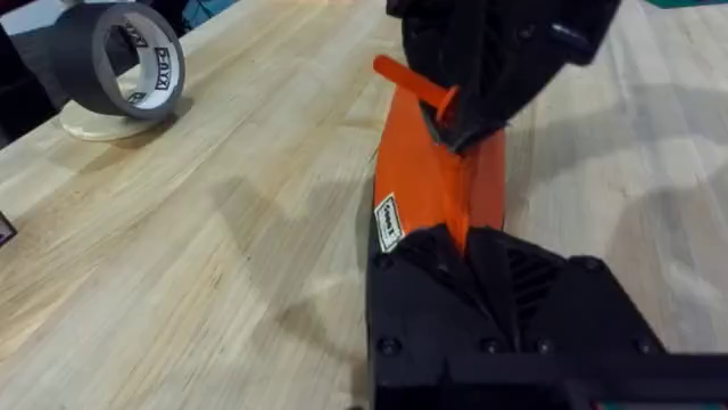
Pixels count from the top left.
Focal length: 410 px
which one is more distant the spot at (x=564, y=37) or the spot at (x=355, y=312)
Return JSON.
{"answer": "spot at (x=355, y=312)"}
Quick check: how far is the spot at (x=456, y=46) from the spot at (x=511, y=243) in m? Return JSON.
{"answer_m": 0.08}
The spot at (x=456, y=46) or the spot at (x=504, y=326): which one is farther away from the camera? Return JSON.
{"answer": "spot at (x=456, y=46)"}
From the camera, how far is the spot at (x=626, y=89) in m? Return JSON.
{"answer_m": 0.47}
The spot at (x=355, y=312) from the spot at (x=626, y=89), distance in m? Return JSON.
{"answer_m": 0.42}
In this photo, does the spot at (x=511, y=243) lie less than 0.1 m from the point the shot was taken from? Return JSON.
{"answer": false}
